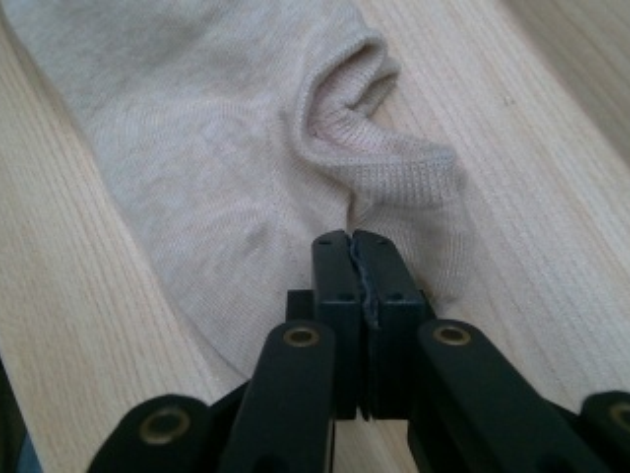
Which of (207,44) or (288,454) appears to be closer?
(288,454)

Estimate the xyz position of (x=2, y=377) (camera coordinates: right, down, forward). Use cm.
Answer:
(-13.2, 5.9, 17.8)

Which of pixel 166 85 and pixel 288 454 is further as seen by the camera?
pixel 166 85

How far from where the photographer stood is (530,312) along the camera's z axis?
0.362ft

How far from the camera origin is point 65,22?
136 mm

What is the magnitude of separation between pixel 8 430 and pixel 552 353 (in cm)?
21.0

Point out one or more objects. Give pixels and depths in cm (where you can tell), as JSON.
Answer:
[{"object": "sock", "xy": [221, 148], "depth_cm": 12.4}, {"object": "curled cuff", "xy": [369, 148]}]

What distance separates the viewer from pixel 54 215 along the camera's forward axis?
124mm

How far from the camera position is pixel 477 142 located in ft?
0.393

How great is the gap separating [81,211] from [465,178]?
11.0 cm

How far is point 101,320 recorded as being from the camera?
11.7 centimetres

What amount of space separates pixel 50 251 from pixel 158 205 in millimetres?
34

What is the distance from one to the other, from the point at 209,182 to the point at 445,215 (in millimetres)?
66

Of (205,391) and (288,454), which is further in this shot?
(205,391)

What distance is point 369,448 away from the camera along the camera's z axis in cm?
10.6

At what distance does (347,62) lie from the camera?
120 millimetres

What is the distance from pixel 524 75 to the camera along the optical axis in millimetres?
123

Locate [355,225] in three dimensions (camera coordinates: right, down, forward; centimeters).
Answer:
(1.0, -0.3, 10.8)
